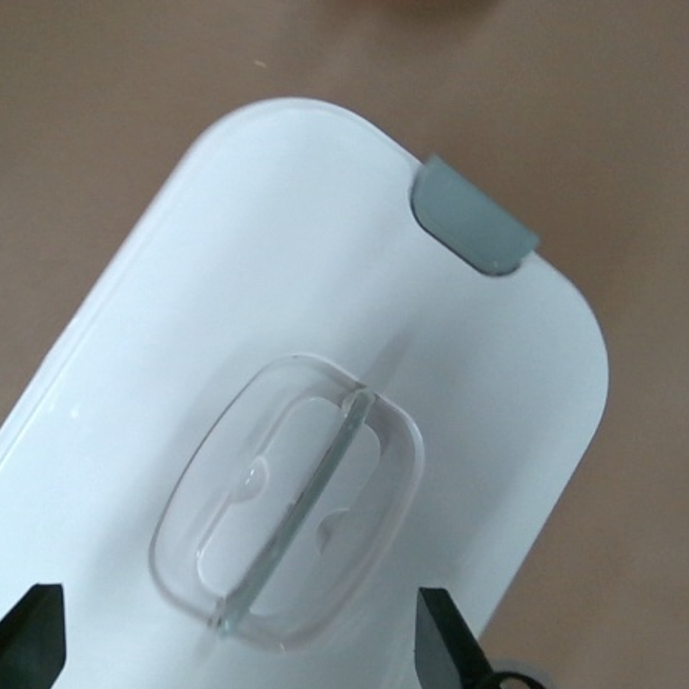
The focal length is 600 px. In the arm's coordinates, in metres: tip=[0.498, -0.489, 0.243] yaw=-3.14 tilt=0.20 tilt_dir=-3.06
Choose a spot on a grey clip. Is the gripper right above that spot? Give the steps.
Grey clip: at (451, 208)
Spot straight below the gripper: (211, 501)
Error right in the image ~ 0.118 m
Error up in the image ~ 0.133 m
Image right, in the arm's axes = (cos(yaw), sin(yaw)) = (cos(-3.14), sin(-3.14)) = (-1.000, -0.002)
Image up, in the arm's axes = (-sin(yaw), cos(yaw)) = (0.002, -1.000)
Move = error right * image right + error up * image up = 0.118 * (-1.000, -0.002) + 0.133 * (0.002, -1.000) = (-0.118, -0.133) m
New position = tip + move = (0.498, -0.489) + (-0.118, -0.133) = (0.380, -0.622) m
Distance to move = sqrt((-0.118)**2 + (-0.133)**2) = 0.178 m
Lined up (within 0.02 m)? 0.178 >= 0.02, so no
